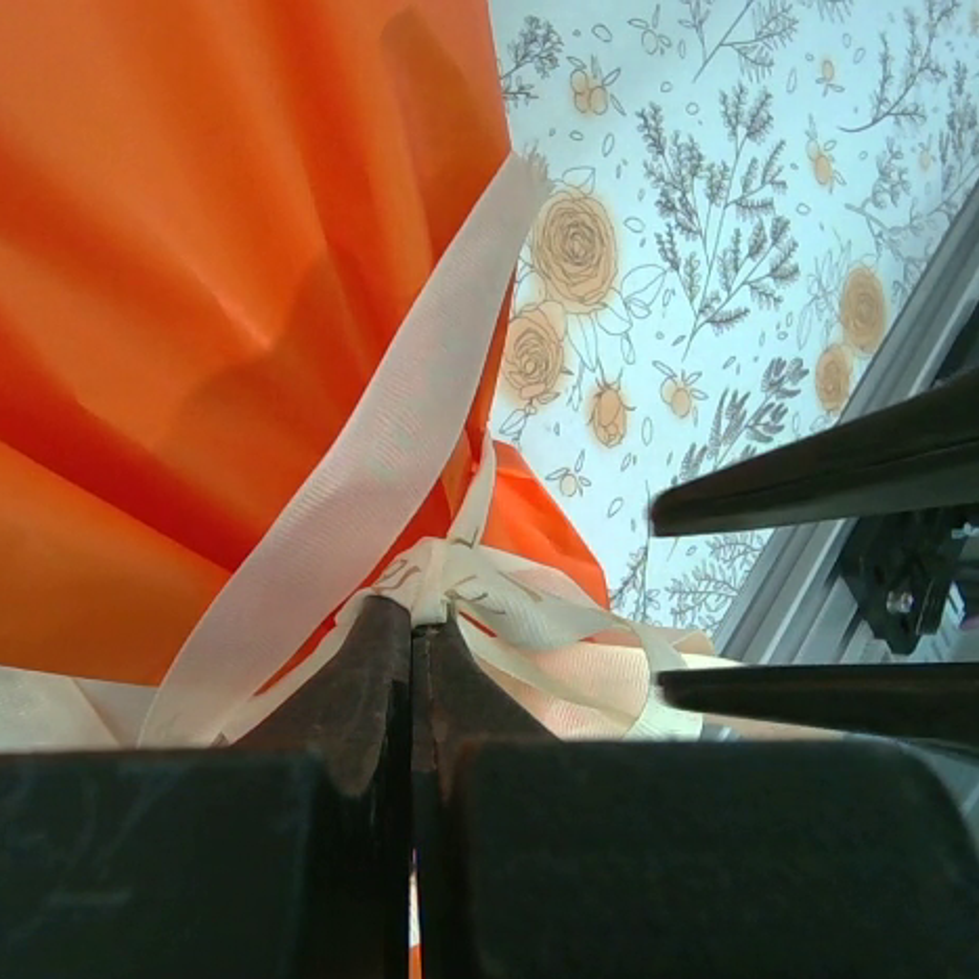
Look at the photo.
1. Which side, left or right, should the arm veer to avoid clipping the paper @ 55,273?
right
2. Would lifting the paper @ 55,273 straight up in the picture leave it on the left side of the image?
yes
